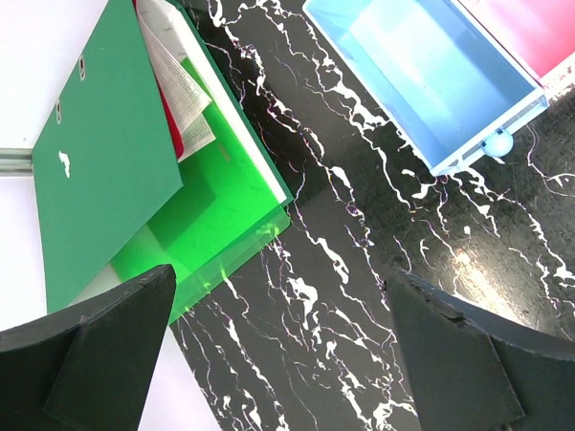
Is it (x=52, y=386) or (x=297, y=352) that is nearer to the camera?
(x=52, y=386)

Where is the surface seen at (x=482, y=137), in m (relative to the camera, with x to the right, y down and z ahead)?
(0.117, -0.047, 0.224)

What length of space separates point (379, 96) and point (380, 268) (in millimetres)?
158

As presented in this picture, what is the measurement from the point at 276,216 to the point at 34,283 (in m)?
0.343

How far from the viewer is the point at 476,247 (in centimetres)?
30.2

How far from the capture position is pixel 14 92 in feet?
1.558

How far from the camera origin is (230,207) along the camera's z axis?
1.441ft

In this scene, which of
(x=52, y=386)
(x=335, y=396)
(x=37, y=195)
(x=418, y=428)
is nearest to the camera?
(x=52, y=386)

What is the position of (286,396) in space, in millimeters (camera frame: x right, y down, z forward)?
(-1, 210, 427)

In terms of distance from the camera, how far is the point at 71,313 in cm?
8.9

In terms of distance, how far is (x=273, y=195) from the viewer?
406mm

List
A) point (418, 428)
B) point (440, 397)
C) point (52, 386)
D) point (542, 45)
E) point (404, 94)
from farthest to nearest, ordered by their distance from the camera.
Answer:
point (418, 428) → point (404, 94) → point (542, 45) → point (440, 397) → point (52, 386)

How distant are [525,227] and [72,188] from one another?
46.1cm

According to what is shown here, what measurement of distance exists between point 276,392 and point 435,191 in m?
0.292

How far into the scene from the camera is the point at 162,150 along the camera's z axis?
312 millimetres

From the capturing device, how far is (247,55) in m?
0.411

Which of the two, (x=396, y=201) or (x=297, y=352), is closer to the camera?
(x=396, y=201)

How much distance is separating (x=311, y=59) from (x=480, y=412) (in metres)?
0.351

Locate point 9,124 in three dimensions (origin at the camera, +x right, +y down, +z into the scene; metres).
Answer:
(-0.384, -0.125, 0.509)

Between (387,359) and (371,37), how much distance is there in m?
0.297

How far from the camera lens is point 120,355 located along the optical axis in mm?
99

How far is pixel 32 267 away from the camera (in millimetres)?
494

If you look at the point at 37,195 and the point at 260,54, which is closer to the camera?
the point at 260,54
